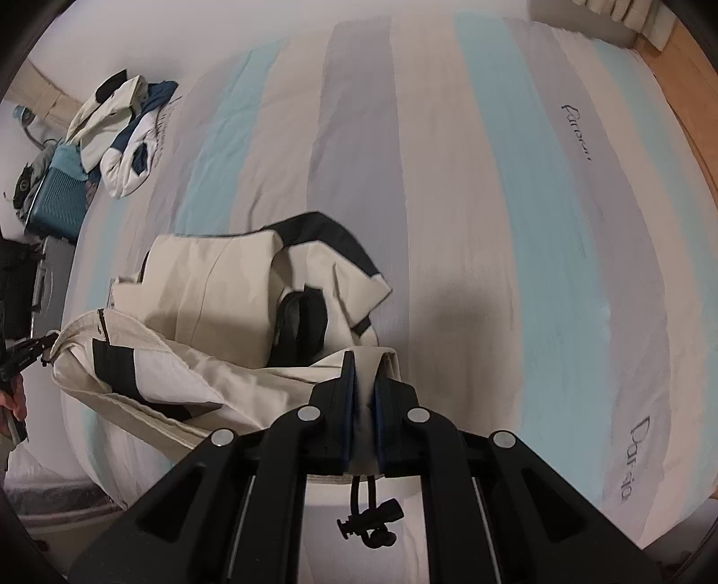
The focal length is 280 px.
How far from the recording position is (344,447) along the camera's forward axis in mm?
68

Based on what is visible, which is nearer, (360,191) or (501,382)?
(501,382)

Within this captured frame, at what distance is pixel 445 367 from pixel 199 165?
23.26 inches

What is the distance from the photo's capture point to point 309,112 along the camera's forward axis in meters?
0.43

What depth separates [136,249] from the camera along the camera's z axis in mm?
455

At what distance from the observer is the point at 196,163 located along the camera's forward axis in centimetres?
47.1

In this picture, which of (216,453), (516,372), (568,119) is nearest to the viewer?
(216,453)

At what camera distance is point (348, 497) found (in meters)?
0.27

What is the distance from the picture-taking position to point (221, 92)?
505 millimetres

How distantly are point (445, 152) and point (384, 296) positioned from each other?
23.8 cm

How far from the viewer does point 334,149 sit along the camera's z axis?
1.319ft

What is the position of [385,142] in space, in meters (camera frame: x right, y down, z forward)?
(0.032, -0.233, 0.386)

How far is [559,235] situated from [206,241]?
469 mm

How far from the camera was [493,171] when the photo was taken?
0.34 meters

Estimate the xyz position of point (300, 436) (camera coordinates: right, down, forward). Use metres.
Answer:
(-0.018, 0.040, 0.067)

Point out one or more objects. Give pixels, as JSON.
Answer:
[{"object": "grey case", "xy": [50, 279]}]

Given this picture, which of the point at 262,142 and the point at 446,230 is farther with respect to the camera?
the point at 262,142

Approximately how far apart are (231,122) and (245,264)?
1.382 feet
